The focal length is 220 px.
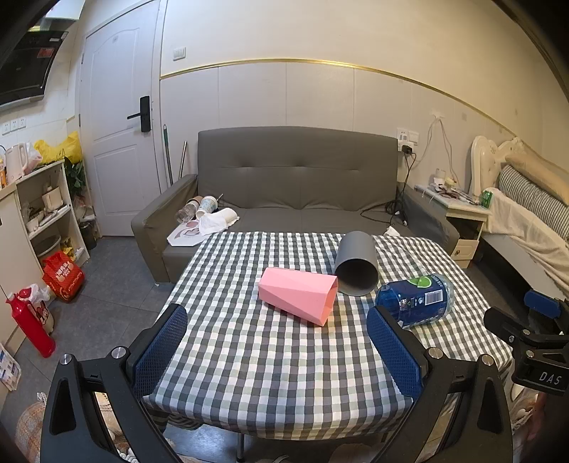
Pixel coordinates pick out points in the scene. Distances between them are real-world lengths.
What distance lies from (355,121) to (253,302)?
1.201 m

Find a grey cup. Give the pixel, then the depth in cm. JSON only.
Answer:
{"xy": [356, 265], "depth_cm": 37.1}

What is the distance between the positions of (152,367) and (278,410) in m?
0.164

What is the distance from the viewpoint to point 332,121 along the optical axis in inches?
42.53

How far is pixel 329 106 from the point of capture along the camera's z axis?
40.79 inches

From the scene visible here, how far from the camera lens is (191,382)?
0.192 meters

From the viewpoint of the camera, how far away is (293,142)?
1066 mm

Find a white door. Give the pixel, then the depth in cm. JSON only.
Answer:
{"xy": [114, 118], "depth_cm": 104.5}

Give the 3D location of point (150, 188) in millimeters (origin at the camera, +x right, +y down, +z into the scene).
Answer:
(-870, -386, 1317)

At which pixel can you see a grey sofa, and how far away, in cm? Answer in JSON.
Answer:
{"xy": [299, 171], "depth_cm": 111.3}

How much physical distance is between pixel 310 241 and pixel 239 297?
0.695 feet

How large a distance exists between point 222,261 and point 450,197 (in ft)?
4.363

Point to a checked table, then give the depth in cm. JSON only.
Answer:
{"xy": [270, 385], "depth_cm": 19.7}

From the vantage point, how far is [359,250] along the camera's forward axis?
309mm

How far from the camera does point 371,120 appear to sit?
3.440 ft

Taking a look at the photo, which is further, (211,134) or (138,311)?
(211,134)

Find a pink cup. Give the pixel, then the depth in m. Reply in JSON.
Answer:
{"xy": [299, 300], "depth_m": 0.258}

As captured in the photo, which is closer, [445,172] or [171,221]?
[171,221]

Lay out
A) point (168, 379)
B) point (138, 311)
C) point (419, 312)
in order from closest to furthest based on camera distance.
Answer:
point (168, 379)
point (419, 312)
point (138, 311)

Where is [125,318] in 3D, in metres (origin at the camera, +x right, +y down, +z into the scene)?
(-0.735, 0.365, 0.844)

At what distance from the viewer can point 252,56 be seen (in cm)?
89.4

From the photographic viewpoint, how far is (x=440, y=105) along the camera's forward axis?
0.914 meters
